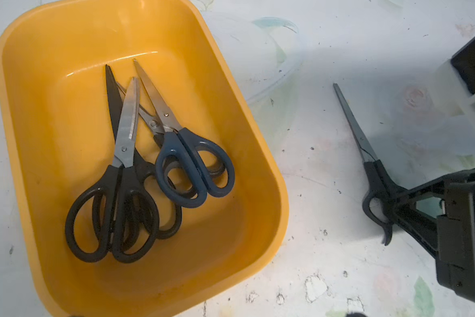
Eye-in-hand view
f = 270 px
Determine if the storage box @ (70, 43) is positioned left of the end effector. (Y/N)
Y.
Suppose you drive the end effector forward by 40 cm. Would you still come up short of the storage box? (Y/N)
N.
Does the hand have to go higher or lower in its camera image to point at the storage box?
Up.
